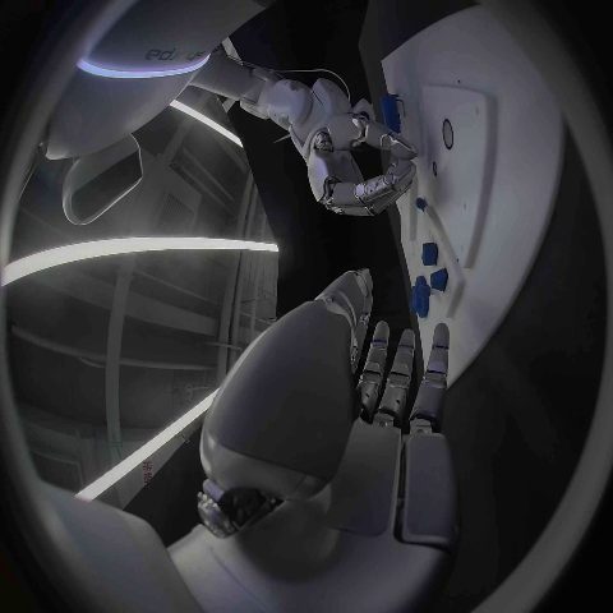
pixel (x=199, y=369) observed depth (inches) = 97
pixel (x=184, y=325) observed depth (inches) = 82
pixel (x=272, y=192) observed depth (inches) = 52
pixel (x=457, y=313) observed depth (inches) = 6
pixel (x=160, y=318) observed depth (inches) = 68
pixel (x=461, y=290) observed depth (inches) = 5
